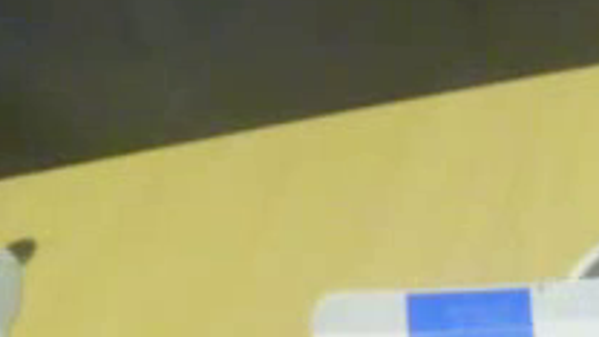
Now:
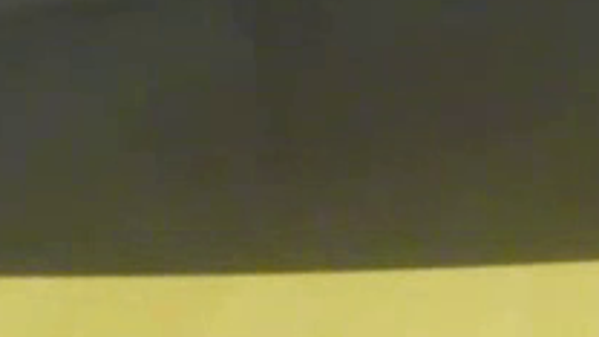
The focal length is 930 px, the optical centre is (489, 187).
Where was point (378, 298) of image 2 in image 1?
[572, 98]
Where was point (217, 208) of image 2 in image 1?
[416, 56]
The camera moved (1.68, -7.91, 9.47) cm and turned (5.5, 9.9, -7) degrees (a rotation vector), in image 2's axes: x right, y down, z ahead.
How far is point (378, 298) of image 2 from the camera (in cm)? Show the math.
In image 1: (572, 98)
Lens distortion: too large to triangulate
Estimated depth ≈ 53.0 cm
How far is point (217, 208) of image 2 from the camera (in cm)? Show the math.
In image 1: (416, 56)
Lens distortion: too large to triangulate
Estimated depth ≈ 63.4 cm
